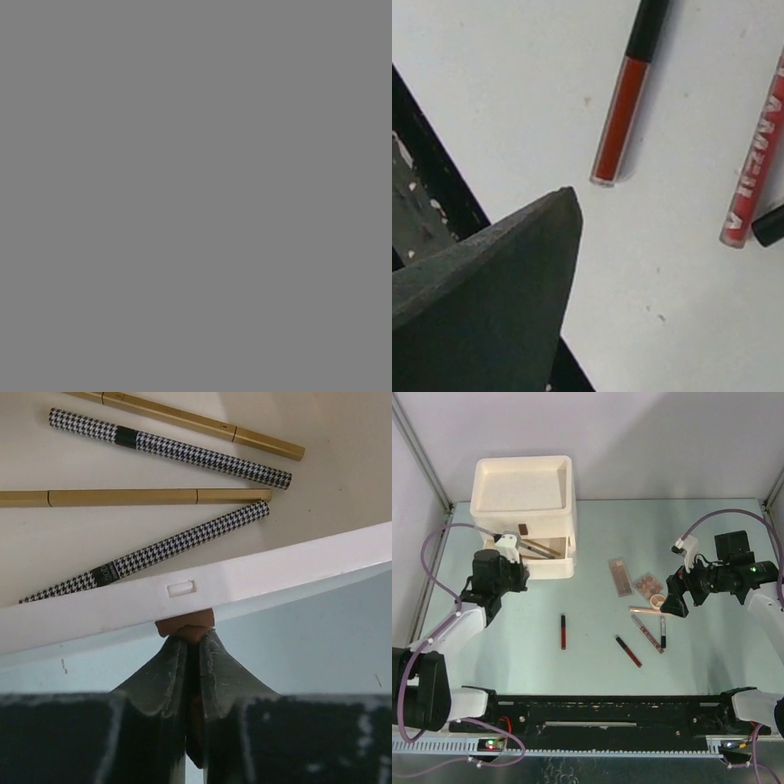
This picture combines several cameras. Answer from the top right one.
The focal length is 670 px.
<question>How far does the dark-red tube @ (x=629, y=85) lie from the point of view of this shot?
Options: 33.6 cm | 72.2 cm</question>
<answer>33.6 cm</answer>
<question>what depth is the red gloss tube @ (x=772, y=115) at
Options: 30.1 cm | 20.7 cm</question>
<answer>30.1 cm</answer>
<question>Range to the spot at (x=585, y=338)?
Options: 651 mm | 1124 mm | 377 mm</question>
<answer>377 mm</answer>
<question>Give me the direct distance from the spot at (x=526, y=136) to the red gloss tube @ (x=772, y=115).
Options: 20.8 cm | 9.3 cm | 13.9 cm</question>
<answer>13.9 cm</answer>
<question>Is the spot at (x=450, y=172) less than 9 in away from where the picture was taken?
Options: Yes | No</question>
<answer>No</answer>
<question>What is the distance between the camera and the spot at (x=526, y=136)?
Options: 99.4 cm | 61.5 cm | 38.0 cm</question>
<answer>38.0 cm</answer>
